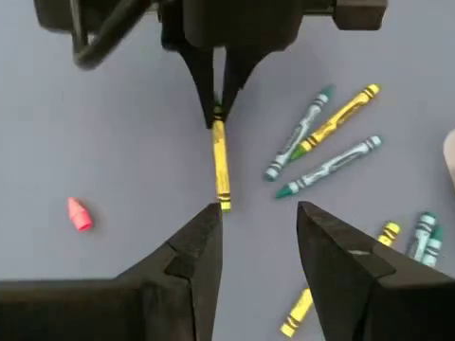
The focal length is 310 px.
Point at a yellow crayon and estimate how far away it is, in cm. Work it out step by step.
Position in the image: (370, 91)
Edge pixels: (290, 159), (378, 85)
Span in pixels = √((378 - 290)² + (159 - 85)²) = 115 px
Real span ≈ 9.0 cm
Distance from the camera = focal length · real span / span in pixels = 310 · 9.0 / 115 = 24.3 cm
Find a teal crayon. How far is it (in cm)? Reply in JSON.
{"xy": [427, 222], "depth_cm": 21.4}
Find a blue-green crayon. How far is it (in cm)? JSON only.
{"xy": [316, 108], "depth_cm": 23.8}
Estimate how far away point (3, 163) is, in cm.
24.2
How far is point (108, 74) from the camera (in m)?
0.256
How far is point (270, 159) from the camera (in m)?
0.235
